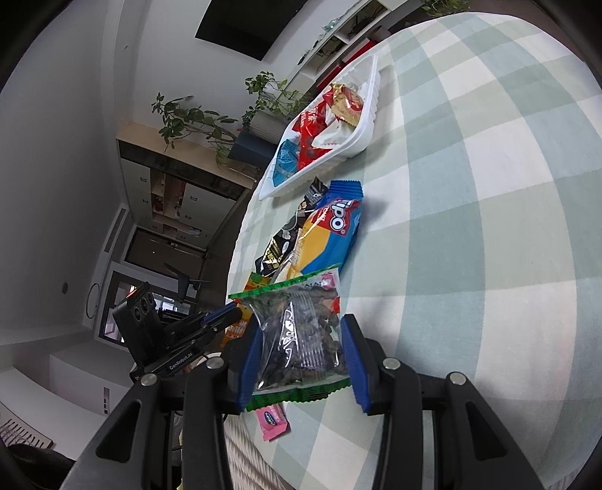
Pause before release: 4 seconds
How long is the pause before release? The pause before release is 4 seconds.
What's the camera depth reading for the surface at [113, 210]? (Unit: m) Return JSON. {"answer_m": 3.579}
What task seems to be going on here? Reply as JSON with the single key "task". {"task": "picking up packaged snacks from the table, probably to put them in the white tray"}
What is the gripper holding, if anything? It is holding a clear packet with green edges and dark contents.
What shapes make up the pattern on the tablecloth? Squares, in a checked pattern
